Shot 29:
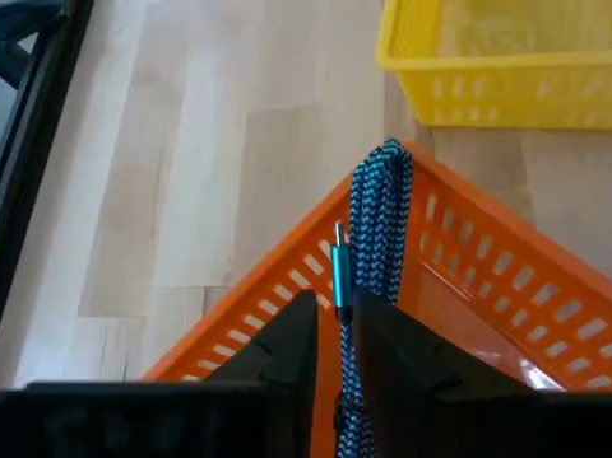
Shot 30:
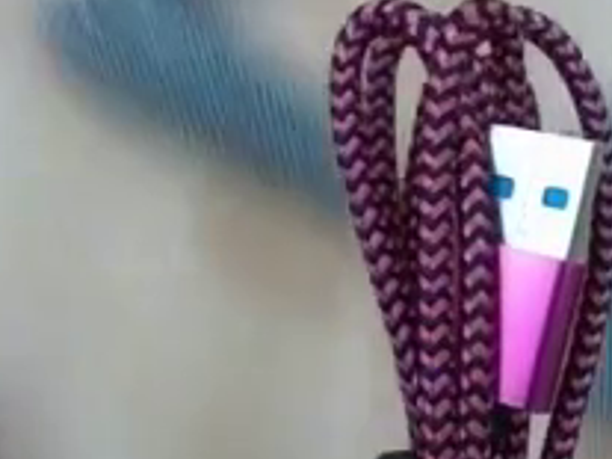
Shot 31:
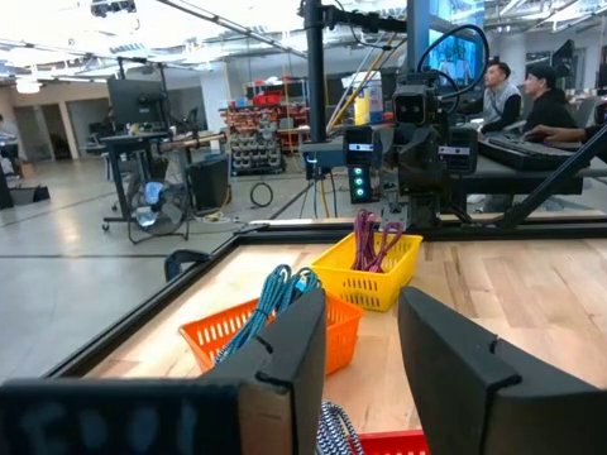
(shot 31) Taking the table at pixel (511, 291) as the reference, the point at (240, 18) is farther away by 426 centimetres.
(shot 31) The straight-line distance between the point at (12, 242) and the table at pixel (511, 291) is 513 centimetres.
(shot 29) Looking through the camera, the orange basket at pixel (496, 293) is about 13 centimetres away.
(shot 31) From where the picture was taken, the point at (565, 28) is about 399 centimetres away.
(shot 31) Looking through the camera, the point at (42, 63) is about 526 centimetres away.
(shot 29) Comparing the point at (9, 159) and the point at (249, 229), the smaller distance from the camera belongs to the point at (249, 229).
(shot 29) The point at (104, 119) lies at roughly 23 centimetres from the camera.
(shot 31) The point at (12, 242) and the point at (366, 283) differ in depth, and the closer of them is the point at (366, 283).
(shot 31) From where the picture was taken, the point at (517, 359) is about 6 centimetres away.
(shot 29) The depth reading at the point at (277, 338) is 8 centimetres.
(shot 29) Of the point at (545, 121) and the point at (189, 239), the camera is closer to the point at (545, 121).
